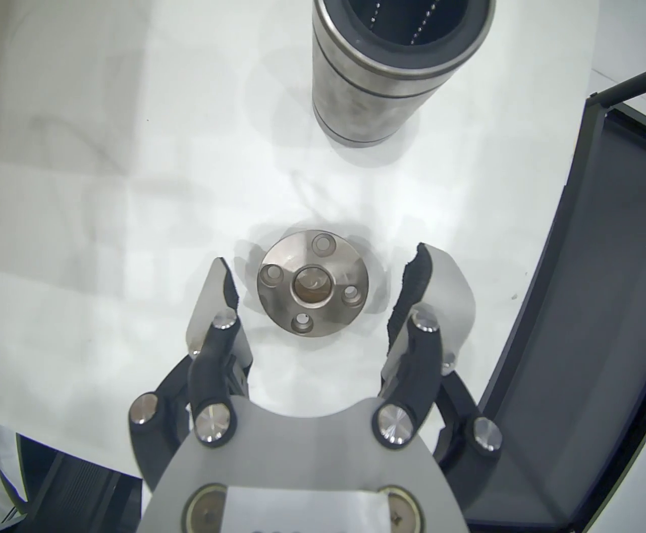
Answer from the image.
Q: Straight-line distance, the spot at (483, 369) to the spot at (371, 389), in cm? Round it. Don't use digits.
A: Nineteen centimetres
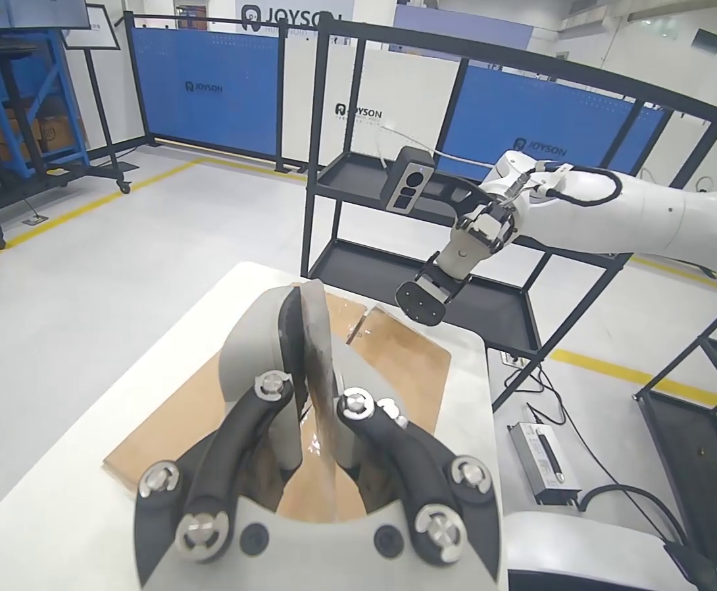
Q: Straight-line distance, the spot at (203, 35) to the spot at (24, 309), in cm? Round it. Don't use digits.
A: Two hundred seventy centimetres
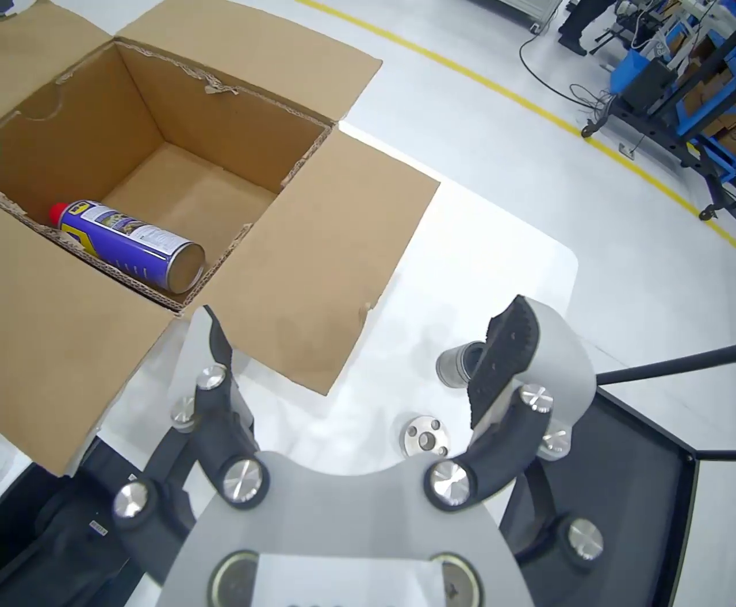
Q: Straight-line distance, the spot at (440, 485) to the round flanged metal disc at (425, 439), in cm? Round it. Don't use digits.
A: Thirty-two centimetres
